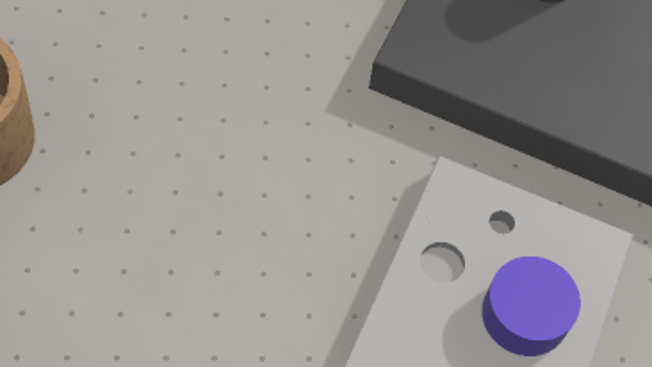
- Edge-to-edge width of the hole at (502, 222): 7 mm
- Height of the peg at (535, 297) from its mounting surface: 11 mm
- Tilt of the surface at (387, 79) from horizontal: 89 degrees
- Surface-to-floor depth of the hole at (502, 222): 6 mm
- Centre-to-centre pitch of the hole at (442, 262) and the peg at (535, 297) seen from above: 26 mm
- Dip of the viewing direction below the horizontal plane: 59 degrees
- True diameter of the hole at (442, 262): 12 mm
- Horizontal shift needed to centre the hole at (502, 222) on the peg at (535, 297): 28 mm
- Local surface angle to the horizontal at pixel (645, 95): 0 degrees
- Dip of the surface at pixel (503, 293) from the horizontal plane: 0 degrees
